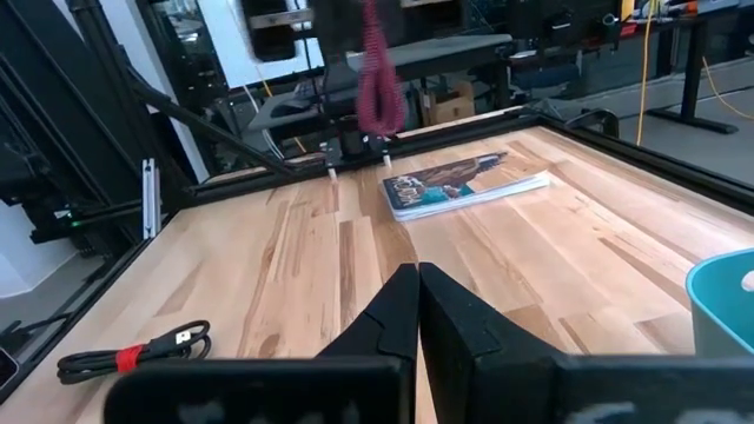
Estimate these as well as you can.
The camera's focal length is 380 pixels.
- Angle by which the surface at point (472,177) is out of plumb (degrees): 86
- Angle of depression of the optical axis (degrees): 26
